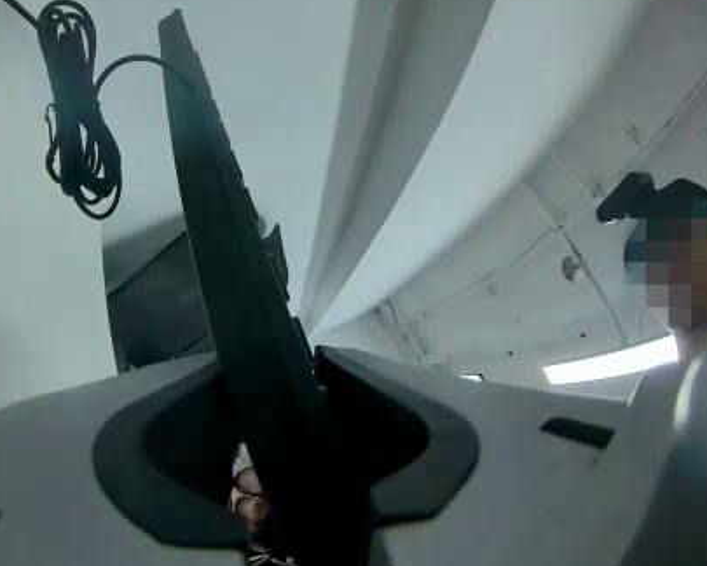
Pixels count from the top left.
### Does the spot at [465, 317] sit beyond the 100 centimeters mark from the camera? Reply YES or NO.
YES

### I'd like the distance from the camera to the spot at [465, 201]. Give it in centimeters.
125.2 centimeters

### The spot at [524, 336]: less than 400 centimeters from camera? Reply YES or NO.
YES

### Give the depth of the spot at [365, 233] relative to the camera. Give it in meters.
1.270 meters

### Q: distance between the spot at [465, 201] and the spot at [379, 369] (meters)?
1.339 meters

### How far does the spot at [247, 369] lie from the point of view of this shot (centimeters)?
9.2 centimeters

